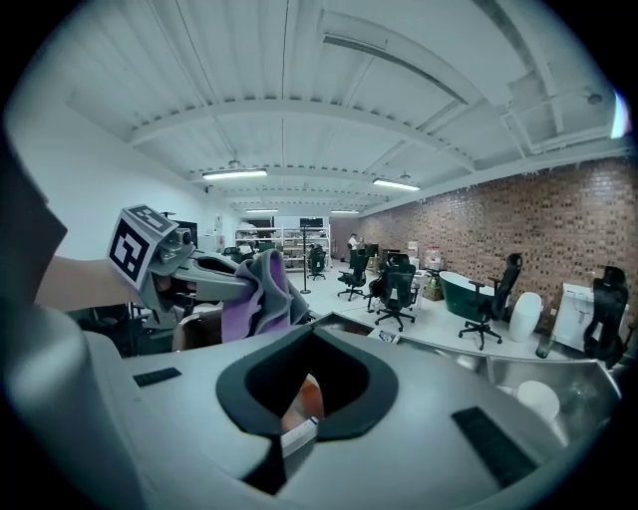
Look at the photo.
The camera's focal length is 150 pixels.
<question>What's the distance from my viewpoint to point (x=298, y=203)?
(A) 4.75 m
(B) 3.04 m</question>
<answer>A</answer>
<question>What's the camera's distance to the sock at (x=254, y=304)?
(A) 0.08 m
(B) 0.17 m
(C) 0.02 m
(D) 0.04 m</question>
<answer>B</answer>
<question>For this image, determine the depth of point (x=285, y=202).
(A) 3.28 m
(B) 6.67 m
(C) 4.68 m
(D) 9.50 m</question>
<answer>C</answer>
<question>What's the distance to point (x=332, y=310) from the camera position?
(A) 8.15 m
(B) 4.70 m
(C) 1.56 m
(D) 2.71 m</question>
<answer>D</answer>
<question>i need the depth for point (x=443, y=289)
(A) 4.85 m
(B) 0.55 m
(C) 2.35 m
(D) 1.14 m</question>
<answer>C</answer>
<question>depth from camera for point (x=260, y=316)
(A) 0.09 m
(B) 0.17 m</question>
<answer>B</answer>
